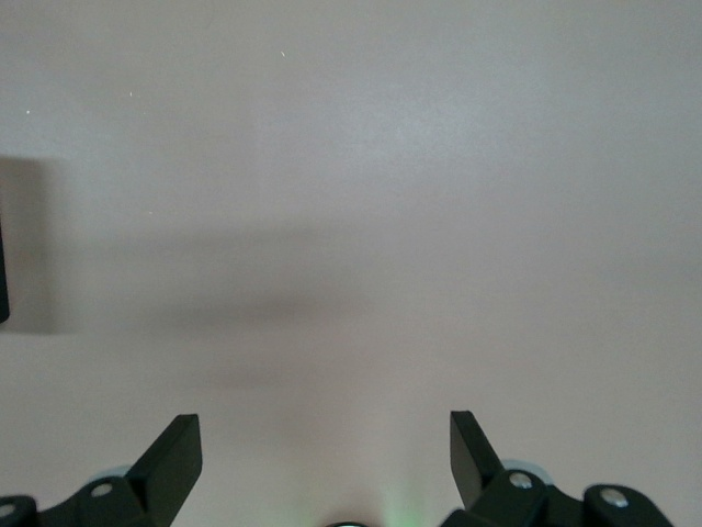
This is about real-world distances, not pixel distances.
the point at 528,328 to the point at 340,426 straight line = 13 inches
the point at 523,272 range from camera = 24 inches
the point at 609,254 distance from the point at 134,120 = 27 inches
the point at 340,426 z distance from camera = 26 inches
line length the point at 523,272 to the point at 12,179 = 29 inches
